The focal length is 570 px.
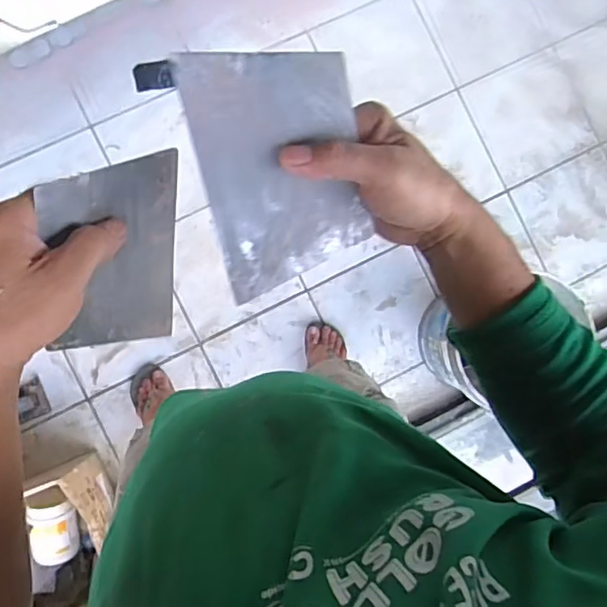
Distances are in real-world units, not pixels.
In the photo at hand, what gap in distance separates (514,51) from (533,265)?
58.7 cm

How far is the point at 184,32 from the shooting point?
4.910 ft

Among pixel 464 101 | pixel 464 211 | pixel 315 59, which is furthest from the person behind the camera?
pixel 464 101

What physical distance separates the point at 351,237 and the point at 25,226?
0.634 feet

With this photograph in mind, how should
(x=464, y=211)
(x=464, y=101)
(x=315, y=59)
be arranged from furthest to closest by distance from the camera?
(x=464, y=101)
(x=464, y=211)
(x=315, y=59)

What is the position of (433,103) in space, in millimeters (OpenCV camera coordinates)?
(353, -542, 1554)

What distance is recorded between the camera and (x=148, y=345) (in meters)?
1.413

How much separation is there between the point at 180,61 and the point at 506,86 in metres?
1.467

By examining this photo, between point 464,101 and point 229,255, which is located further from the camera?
point 464,101

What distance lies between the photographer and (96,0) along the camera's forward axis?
1135 millimetres

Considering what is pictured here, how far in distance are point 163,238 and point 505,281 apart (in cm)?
23.6

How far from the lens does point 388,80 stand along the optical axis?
1.569 m

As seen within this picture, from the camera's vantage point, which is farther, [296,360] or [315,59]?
[296,360]

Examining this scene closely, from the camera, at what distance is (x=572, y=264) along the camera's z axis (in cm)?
151.3

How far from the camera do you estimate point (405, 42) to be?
1.579 meters

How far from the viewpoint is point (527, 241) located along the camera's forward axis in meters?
1.523

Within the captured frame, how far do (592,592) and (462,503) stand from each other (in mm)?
69

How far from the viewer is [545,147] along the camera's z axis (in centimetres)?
154.1

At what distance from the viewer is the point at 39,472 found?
1434 millimetres

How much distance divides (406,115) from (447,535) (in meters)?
1.448

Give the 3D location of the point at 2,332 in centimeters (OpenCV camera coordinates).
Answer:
(-16.9, 1.6, 32.1)

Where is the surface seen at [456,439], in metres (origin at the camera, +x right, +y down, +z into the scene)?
(0.376, 0.334, 1.401)
